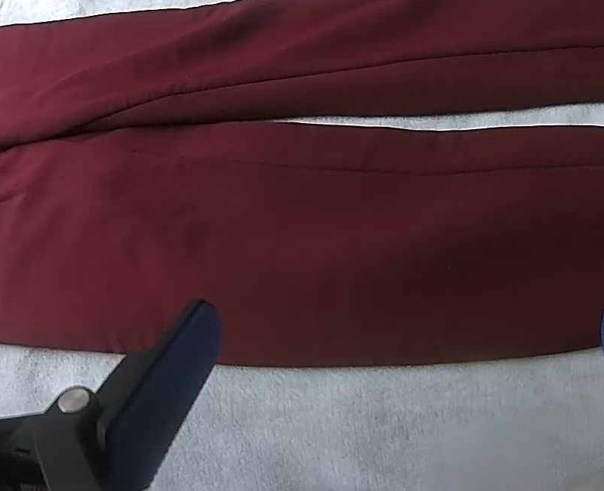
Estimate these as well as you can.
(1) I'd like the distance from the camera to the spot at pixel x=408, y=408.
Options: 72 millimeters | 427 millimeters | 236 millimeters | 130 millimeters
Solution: 236 millimeters
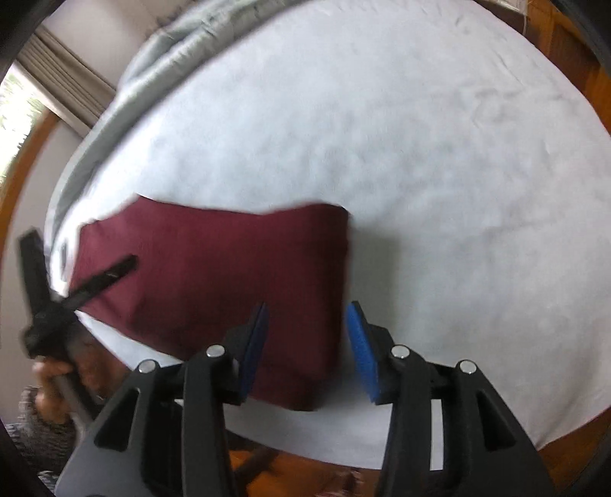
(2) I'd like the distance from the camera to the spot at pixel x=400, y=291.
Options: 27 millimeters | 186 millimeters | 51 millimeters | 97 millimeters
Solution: 186 millimeters
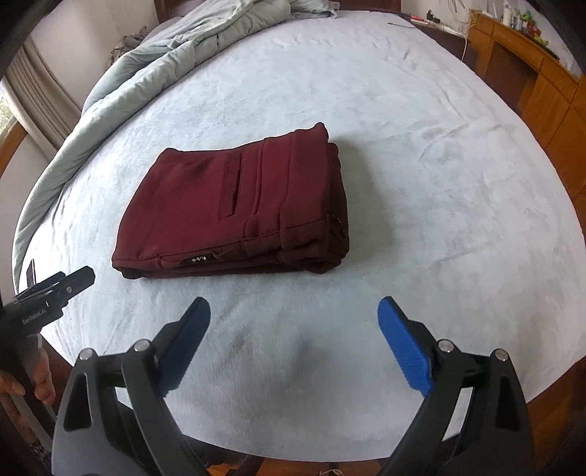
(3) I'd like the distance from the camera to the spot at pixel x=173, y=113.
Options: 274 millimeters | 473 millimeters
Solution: 473 millimeters
